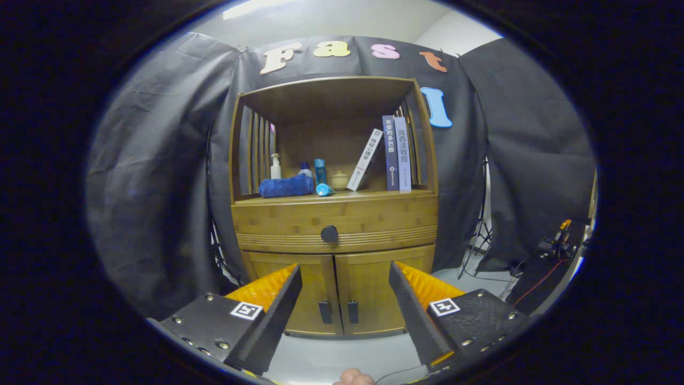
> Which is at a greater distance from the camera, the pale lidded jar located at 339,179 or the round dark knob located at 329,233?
The pale lidded jar
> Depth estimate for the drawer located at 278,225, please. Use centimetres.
40.3 centimetres
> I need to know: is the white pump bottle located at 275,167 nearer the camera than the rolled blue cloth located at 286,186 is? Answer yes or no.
No
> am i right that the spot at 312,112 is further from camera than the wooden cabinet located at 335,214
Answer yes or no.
Yes
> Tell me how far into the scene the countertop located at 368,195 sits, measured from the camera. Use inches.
16.0 inches
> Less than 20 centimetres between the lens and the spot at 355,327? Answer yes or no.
No
